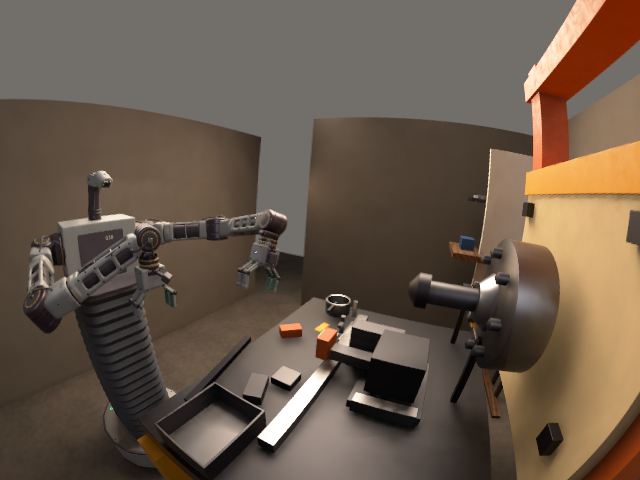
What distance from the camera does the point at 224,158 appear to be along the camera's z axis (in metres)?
2.661

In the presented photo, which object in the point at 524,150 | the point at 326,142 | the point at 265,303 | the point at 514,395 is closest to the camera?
the point at 514,395

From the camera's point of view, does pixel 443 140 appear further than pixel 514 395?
Yes

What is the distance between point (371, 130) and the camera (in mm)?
2557

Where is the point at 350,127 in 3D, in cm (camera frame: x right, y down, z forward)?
(34.2, -126.2, 265.0)

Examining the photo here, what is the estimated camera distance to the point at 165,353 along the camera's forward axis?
1.936m

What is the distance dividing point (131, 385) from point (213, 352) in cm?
139.5

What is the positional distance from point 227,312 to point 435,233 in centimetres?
257.3

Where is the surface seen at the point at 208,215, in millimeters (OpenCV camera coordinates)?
(-1226, -269, 2607)

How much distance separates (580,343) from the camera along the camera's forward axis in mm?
386

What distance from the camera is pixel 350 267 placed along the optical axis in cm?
291.3

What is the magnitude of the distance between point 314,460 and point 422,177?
8.220 ft

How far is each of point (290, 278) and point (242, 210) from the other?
165.0 cm

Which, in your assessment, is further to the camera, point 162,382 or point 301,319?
point 301,319

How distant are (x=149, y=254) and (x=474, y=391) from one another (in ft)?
4.297

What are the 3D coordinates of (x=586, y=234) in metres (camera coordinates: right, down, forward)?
(0.791, -0.016, 0.456)

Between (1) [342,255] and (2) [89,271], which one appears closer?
(2) [89,271]

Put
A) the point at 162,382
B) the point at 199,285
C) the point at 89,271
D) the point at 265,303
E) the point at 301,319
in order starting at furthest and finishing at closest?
1. the point at 265,303
2. the point at 199,285
3. the point at 301,319
4. the point at 162,382
5. the point at 89,271

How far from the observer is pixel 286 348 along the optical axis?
1144mm

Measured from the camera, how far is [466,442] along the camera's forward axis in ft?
1.874

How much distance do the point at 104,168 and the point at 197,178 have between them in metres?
1.028

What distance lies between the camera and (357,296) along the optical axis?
293.0 cm

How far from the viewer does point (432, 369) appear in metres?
1.004
